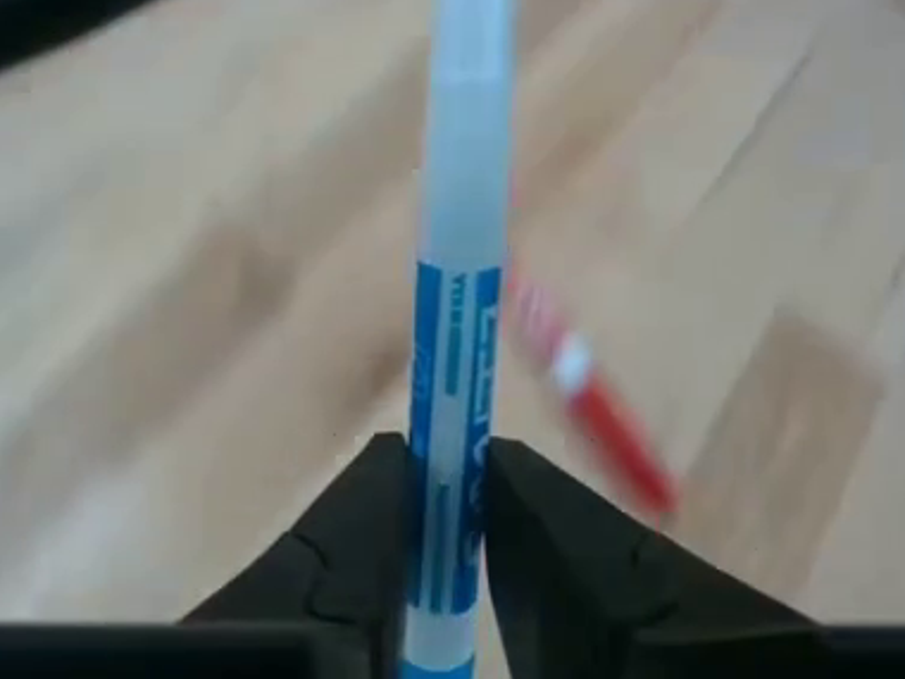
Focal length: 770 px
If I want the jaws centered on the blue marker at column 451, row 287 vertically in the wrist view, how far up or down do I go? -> Up by 3.0 centimeters.
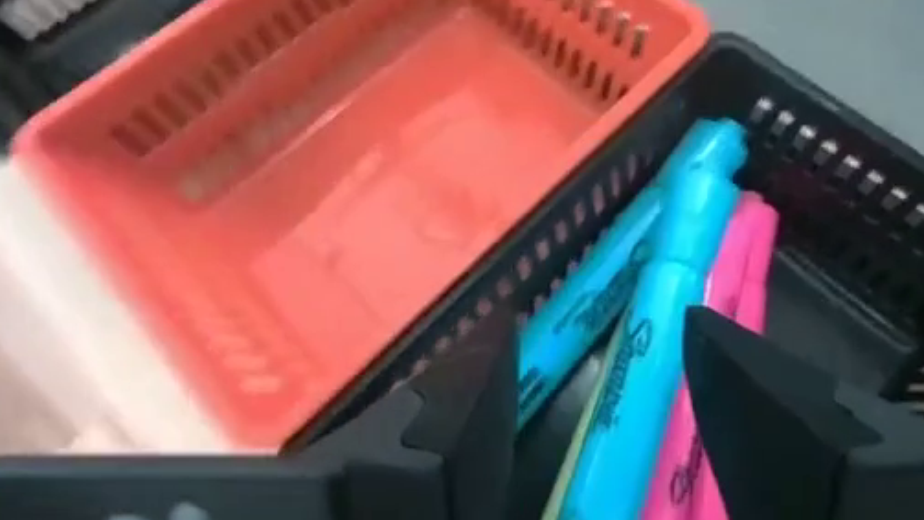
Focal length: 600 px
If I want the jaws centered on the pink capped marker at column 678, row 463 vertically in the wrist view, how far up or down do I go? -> Down by 4.6 centimeters.
